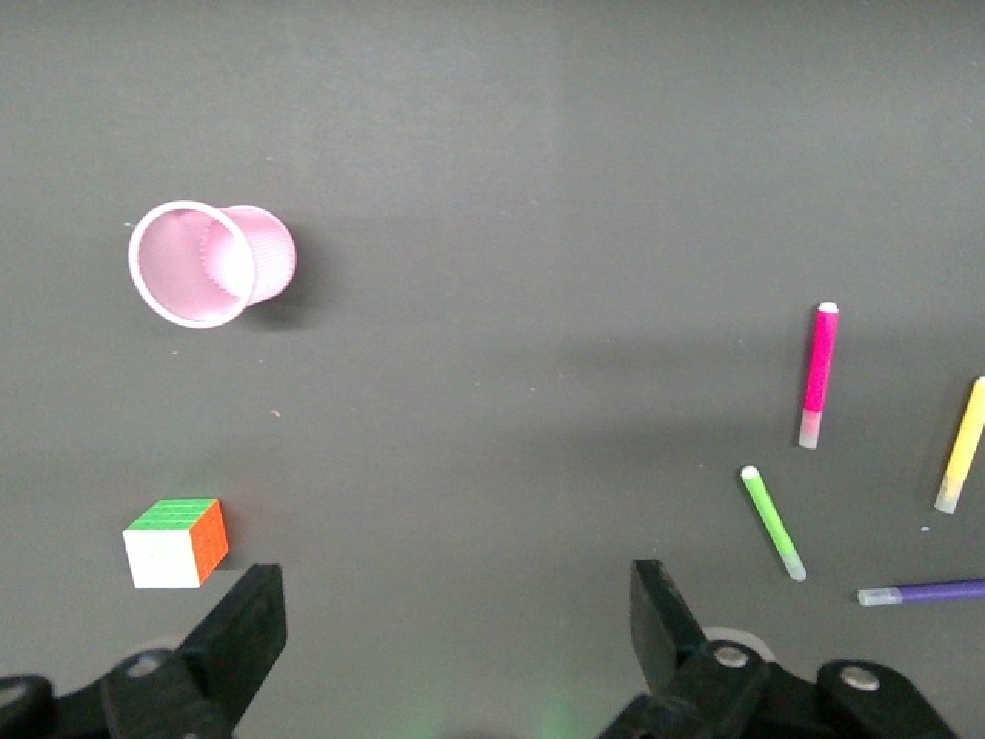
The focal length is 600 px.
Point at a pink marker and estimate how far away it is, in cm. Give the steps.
Position in the image: (825, 327)
Edges: (809, 447), (829, 302)
Size in the image = √((829 − 809)² + (447 − 302)²) = 146 px
Actual size ≈ 13.4 cm
Distance from the camera = focal length × actual size ÷ size in the image = 600 × 13.4 ÷ 146 = 55.1 cm
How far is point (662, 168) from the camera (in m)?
0.486
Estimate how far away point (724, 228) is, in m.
0.498
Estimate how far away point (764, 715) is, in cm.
9.8
